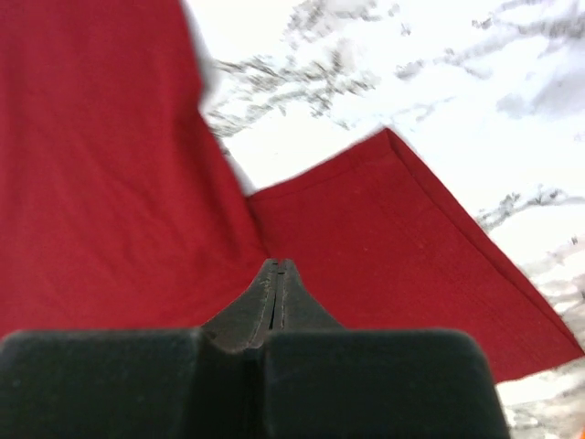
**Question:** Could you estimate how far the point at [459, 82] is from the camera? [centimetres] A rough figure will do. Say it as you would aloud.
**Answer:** Nineteen centimetres.

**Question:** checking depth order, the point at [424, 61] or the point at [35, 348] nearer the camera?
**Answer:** The point at [35, 348].

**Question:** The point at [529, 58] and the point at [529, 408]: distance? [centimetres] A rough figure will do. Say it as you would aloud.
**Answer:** Twenty-two centimetres.

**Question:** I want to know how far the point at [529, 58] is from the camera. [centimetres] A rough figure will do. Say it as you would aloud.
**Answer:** Eighteen centimetres.

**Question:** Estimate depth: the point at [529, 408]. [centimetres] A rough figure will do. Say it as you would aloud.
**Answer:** Twenty-four centimetres.

